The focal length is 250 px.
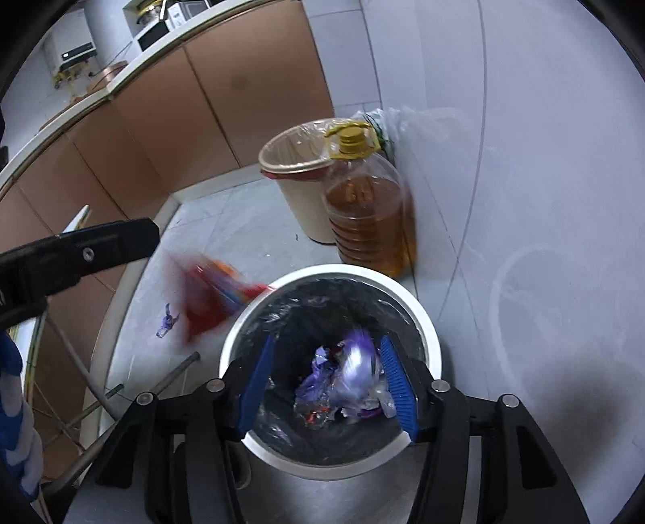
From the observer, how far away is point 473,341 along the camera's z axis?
20.0cm

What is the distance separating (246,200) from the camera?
0.949m

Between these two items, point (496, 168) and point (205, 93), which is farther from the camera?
point (205, 93)

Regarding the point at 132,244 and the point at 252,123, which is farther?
the point at 252,123

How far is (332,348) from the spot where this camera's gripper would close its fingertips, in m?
0.271

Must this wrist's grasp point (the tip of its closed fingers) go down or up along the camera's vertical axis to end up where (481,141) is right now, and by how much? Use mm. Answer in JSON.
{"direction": "up", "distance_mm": 128}

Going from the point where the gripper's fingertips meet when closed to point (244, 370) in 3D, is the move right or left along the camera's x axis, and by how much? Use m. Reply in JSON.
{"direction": "left", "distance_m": 0.033}

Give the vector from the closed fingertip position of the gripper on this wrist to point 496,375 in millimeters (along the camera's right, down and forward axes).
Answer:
(127, 40, 17)

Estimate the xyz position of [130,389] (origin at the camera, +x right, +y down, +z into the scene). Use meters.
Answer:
(-0.639, 0.371, 0.552)

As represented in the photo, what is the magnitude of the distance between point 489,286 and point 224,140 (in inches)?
40.70

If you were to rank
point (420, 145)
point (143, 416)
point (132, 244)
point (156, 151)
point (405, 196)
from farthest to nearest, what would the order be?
point (156, 151)
point (405, 196)
point (420, 145)
point (132, 244)
point (143, 416)

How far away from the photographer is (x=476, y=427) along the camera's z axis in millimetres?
61

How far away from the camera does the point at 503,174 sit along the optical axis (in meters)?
0.113

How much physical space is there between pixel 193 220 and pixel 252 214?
339mm

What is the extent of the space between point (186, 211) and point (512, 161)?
1266 millimetres

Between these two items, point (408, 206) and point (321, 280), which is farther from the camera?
point (408, 206)

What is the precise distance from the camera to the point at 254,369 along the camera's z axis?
8.8cm

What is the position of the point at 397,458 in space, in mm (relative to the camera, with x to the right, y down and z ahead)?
(130, 340, 358)

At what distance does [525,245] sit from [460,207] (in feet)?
0.365

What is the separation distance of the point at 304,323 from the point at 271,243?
0.466 metres

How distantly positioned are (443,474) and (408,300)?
23.0 cm

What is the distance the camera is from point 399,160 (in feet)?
1.687

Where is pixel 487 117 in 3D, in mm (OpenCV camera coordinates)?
(100, -98, 108)

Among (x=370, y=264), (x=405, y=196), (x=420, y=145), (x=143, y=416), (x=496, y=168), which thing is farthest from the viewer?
(x=370, y=264)

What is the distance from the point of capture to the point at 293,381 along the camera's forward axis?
361mm

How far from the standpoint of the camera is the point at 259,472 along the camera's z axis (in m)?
0.384

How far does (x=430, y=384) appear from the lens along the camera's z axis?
3.04 inches
